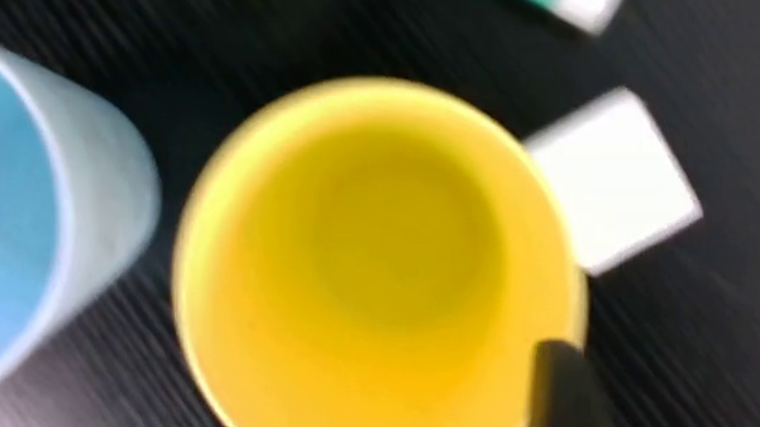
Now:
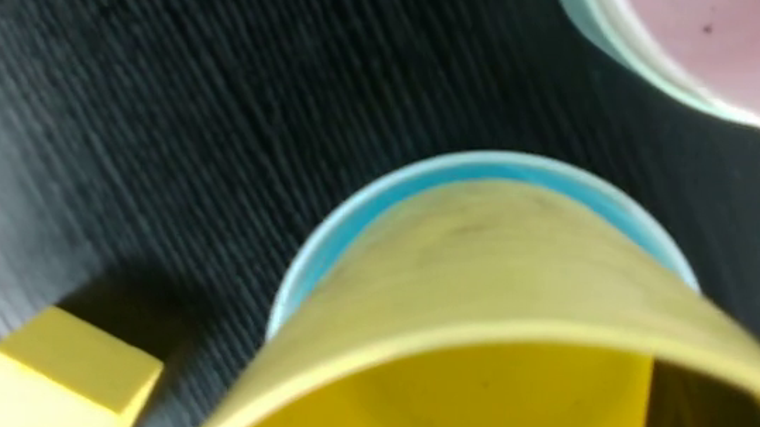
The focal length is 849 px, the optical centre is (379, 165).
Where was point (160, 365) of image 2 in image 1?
out of view
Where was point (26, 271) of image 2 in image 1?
out of view
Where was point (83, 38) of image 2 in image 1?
out of view
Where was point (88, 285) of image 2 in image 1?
out of view
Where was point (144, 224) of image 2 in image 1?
out of view
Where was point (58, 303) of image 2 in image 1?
out of view
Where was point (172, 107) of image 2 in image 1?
out of view
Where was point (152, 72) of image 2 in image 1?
out of view
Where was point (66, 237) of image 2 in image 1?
out of view
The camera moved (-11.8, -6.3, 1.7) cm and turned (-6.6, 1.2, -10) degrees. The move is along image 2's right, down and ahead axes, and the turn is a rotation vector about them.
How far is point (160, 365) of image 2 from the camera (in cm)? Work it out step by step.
In image 1: out of view, so can't triangulate
Depth by eye ~ 22.9 cm
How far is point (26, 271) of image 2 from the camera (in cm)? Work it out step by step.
In image 1: out of view, so can't triangulate
Depth by eye ~ 23.3 cm
